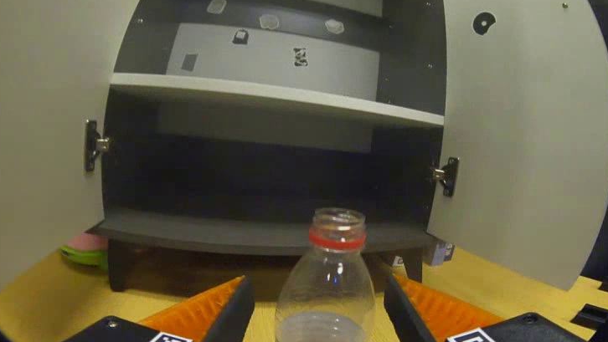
farther from camera: point (228, 138) or point (453, 172)?
Point (228, 138)

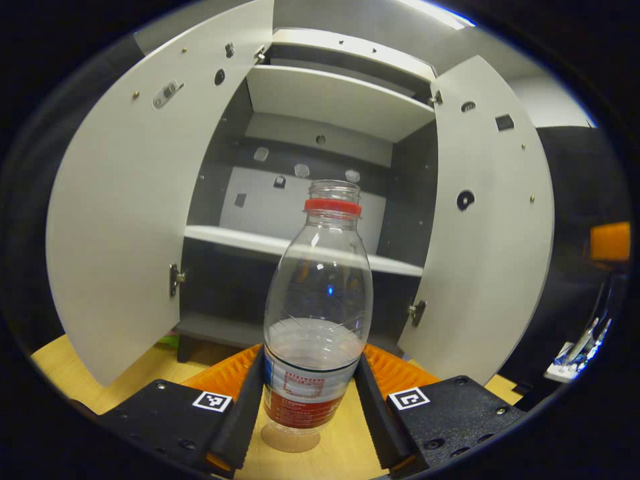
farther from camera: point (183, 247) or point (164, 161)?
Point (183, 247)

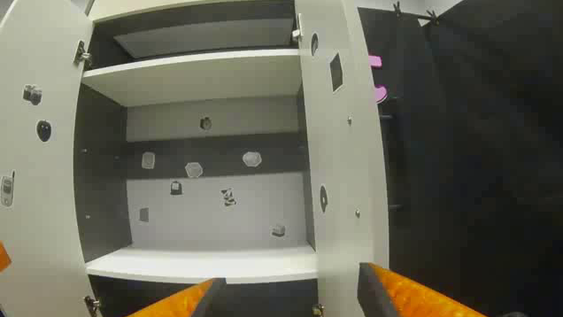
farther from camera: point (114, 11) or point (204, 92)?
Point (204, 92)

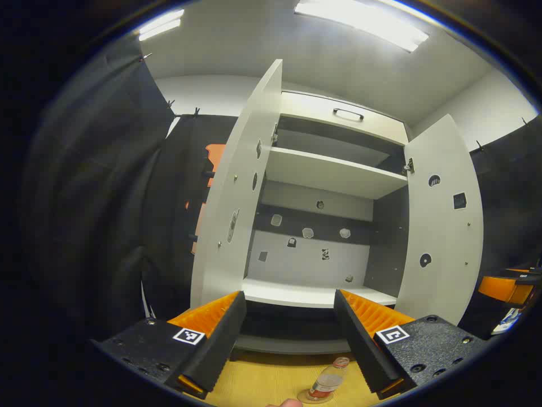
farther from camera: point (318, 107) or point (422, 99)?
Point (422, 99)

